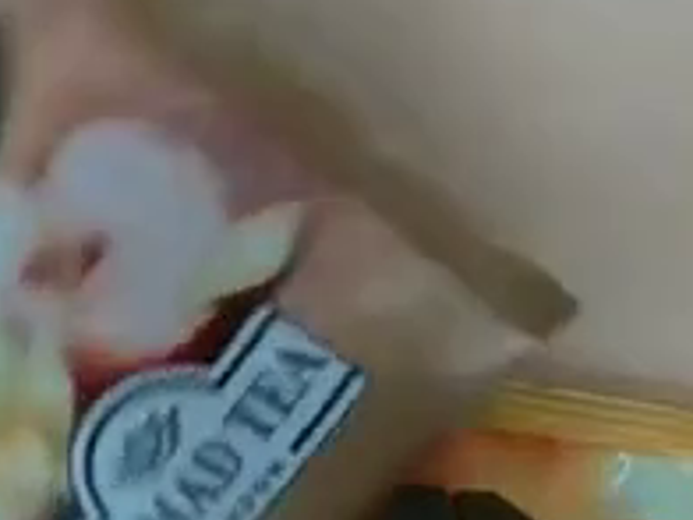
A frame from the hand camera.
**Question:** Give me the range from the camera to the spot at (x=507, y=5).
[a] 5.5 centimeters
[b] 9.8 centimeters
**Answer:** [b]

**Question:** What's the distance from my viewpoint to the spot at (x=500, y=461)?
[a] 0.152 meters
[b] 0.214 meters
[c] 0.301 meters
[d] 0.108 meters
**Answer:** [d]

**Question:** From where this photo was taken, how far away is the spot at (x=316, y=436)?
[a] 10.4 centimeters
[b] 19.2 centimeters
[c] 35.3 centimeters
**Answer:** [a]

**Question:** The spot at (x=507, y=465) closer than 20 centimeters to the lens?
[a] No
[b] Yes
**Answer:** [b]

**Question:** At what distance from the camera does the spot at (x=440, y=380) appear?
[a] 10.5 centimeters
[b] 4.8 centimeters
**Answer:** [a]

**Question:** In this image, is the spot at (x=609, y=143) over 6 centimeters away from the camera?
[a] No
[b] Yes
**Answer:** [b]

